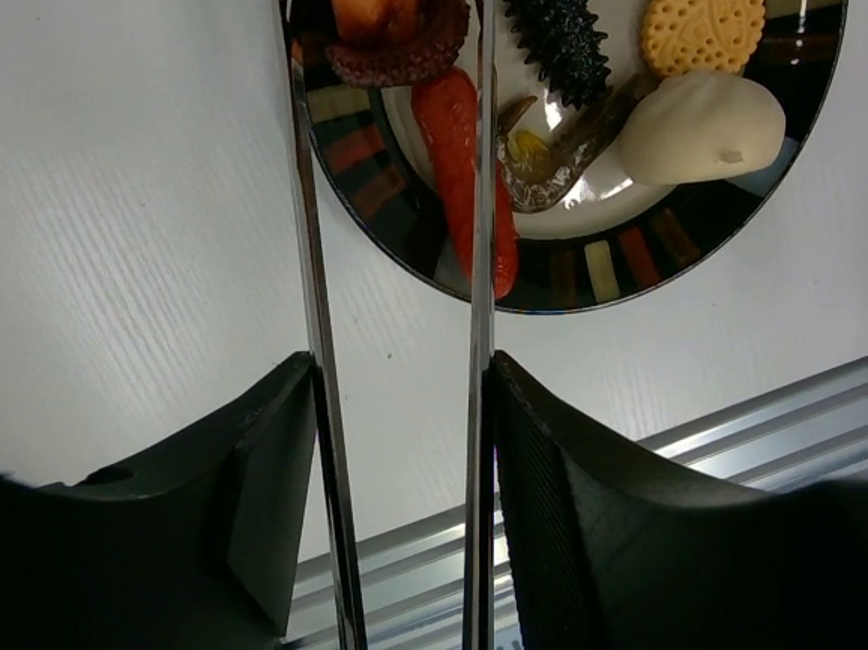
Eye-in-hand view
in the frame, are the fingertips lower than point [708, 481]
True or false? False
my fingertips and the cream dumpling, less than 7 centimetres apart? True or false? False
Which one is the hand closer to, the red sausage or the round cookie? The red sausage
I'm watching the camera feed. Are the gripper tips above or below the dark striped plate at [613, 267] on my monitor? Below
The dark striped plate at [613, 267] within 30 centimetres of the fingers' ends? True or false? True
